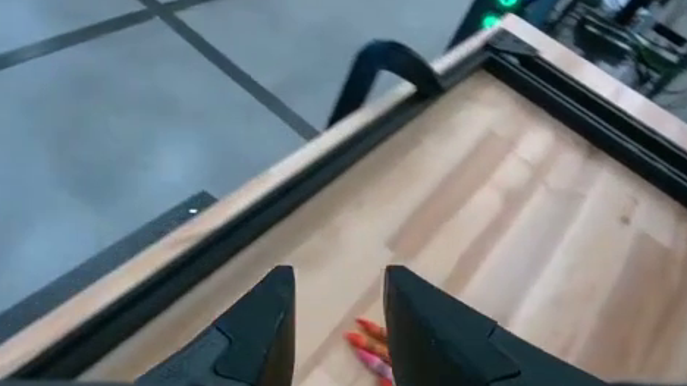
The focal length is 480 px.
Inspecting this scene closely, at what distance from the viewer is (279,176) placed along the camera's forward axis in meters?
0.39

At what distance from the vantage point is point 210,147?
156.9 centimetres

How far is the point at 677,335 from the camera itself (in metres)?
0.43

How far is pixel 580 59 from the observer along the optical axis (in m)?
0.72

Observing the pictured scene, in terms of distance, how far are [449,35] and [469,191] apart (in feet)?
7.46

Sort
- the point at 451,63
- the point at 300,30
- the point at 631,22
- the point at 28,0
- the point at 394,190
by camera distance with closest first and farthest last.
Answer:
the point at 394,190, the point at 451,63, the point at 28,0, the point at 300,30, the point at 631,22

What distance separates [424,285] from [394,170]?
36.5 centimetres

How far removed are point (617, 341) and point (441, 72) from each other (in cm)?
31.9

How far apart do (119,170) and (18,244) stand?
35.2cm

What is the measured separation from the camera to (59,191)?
4.232 feet

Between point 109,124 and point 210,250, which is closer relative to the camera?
point 210,250

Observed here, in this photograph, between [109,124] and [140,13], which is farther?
[140,13]

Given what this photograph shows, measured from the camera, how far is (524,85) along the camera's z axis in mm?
609

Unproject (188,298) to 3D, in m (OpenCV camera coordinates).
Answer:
(-0.105, 0.072, 0.313)

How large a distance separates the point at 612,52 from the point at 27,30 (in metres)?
2.53

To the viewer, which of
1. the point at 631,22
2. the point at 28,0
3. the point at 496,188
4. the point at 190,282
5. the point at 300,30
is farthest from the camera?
the point at 631,22

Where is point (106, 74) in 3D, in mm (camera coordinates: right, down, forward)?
(-847, -425, 1635)

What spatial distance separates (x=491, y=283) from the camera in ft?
1.33

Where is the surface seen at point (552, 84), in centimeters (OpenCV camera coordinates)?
(26.5, -13.8, 63.4)

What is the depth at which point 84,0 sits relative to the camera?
1.86m

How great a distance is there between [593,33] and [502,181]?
2.23 metres

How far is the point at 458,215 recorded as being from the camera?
44.5 cm
